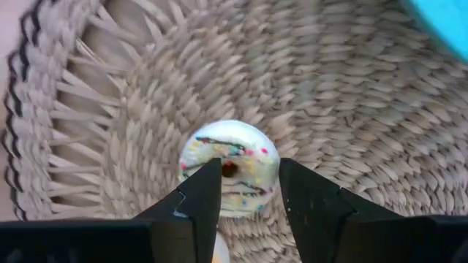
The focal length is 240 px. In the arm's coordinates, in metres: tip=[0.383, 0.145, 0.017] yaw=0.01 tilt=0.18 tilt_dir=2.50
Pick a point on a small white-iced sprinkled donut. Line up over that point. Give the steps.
Small white-iced sprinkled donut: at (230, 153)
Where the gripper would land: (255, 170)
Offset right in the image ≈ -0.011 m
Offset up in the image ≈ 0.009 m
Image right, in the arm's axes = (cos(yaw), sin(yaw)) = (cos(0.01), sin(0.01)) = (1.000, 0.010)
Image up, in the arm's axes = (-sin(yaw), cos(yaw)) = (-0.010, 1.000)
Move = offset right * image right + offset up * image up = -0.011 * (1.000, 0.010) + 0.009 * (-0.010, 1.000) = (-0.011, 0.009) m
Goal = tip + move = (0.383, 0.145) + (-0.011, 0.009) = (0.372, 0.154) m
Distance to move = sqrt((-0.011)^2 + 0.009^2) = 0.014 m
Lined up before the move (within 0.02 m)? 0.014 < 0.02, so yes
